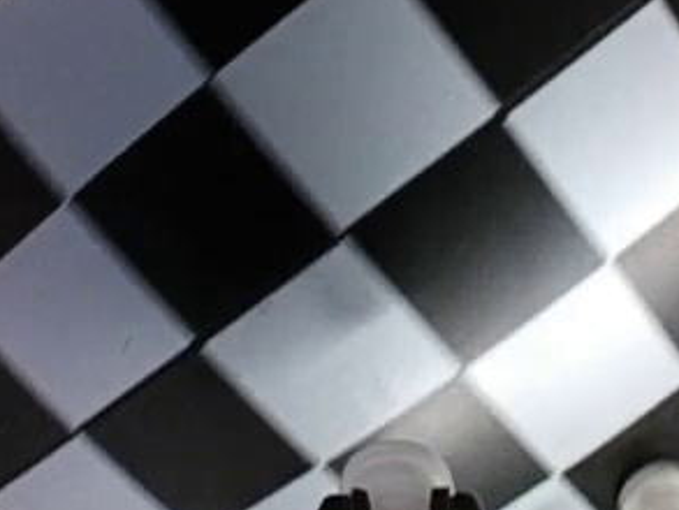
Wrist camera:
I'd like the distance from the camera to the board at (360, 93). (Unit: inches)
~4.6 inches.
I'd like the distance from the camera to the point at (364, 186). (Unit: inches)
~4.8 inches.
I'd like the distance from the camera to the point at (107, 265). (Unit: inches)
~5.0 inches.
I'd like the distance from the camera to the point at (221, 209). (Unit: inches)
~4.9 inches.
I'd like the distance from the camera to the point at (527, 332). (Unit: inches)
~5.2 inches.
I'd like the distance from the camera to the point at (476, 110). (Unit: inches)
~4.7 inches.
